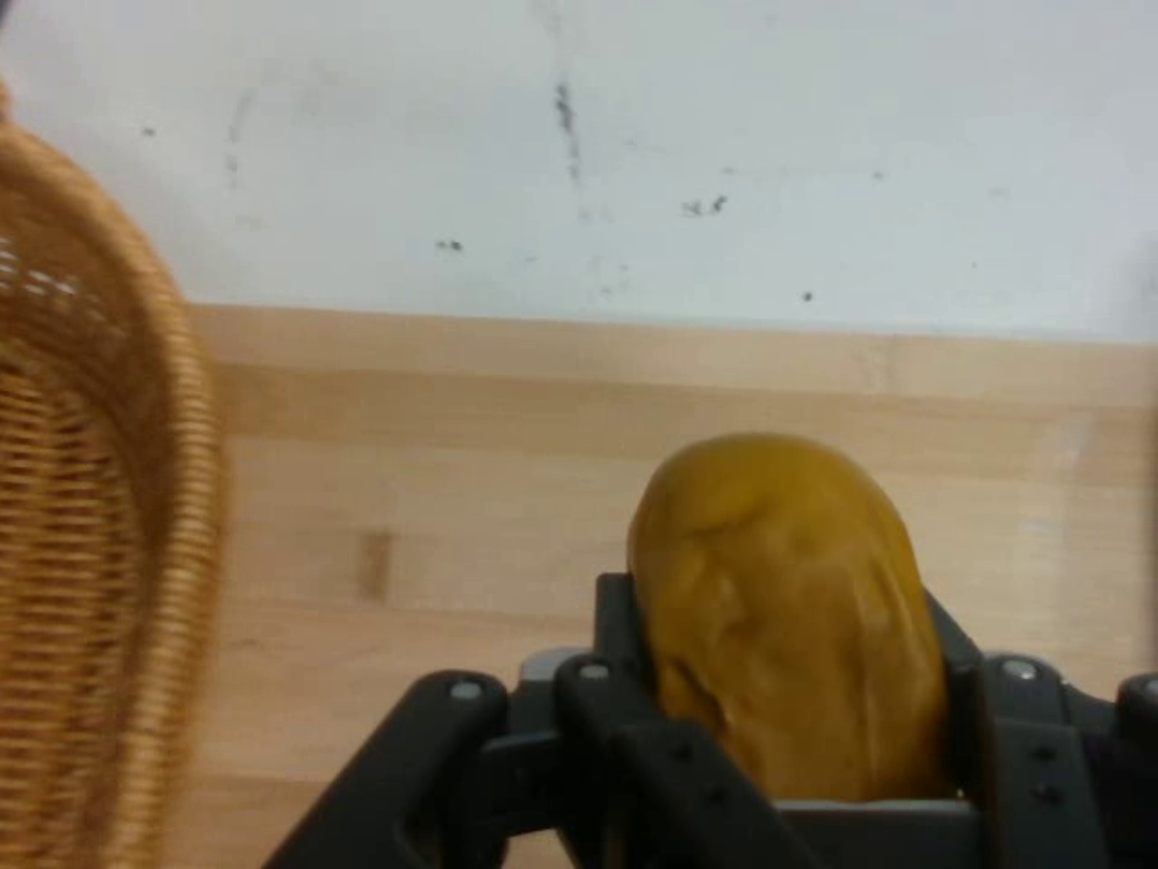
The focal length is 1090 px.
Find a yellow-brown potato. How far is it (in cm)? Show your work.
Pixel: (786, 616)
Opposite edges: (652, 659), (926, 595)
Size in pixels = √((926 - 652)² + (659 - 595)²) = 281 px
Physical size ≈ 3.8 cm
Depth = focal length × physical size / size in pixels = 1090 × 3.8 / 281 = 14.7 cm
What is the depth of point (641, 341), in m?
0.328
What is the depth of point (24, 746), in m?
0.294
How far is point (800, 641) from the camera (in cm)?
14.1
